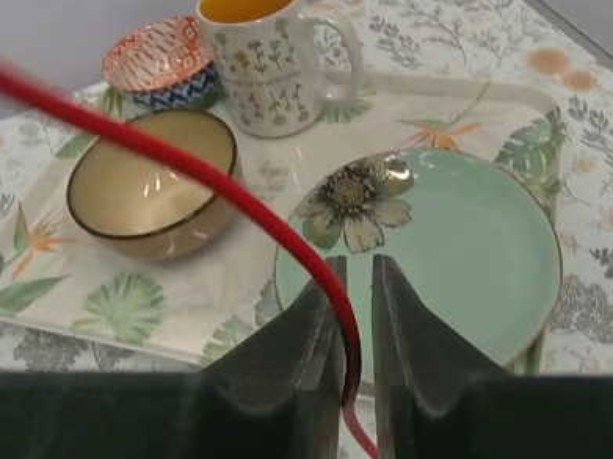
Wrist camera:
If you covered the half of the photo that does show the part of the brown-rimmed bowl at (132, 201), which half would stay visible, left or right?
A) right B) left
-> A) right
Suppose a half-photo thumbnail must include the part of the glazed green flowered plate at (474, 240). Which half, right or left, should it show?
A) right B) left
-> A) right
